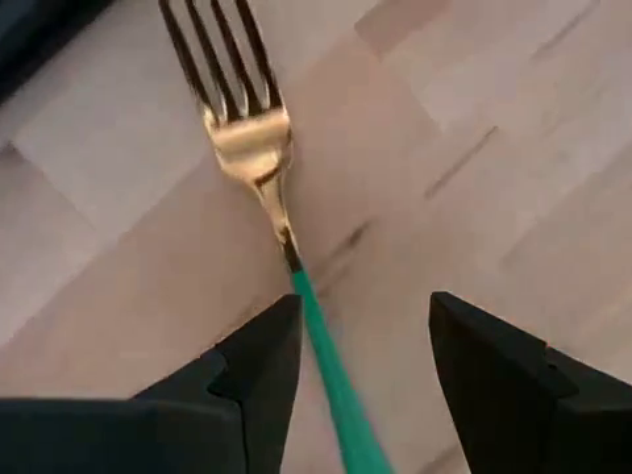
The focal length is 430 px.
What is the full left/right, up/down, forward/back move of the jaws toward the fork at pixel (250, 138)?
Move the gripper 0.035 metres to the left, 0.040 metres up and 0.039 metres forward.

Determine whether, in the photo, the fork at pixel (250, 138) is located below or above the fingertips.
The fork at pixel (250, 138) appears above the fingertips in the photo.

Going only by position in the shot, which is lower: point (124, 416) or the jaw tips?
Point (124, 416) is lower in the shot.

